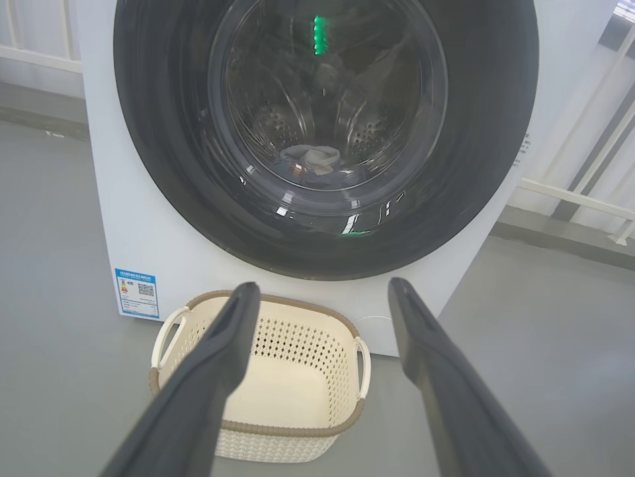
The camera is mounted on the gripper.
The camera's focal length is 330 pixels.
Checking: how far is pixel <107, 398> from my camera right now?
Somewhere near 496 mm.
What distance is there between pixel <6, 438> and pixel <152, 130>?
That's roughly 445 mm.
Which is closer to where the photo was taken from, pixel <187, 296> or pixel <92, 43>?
Should be pixel <92, 43>.
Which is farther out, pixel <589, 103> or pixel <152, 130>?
Pixel <589, 103> is further.
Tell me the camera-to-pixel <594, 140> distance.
About 1262 mm.
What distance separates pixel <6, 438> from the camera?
Close to 423 mm.
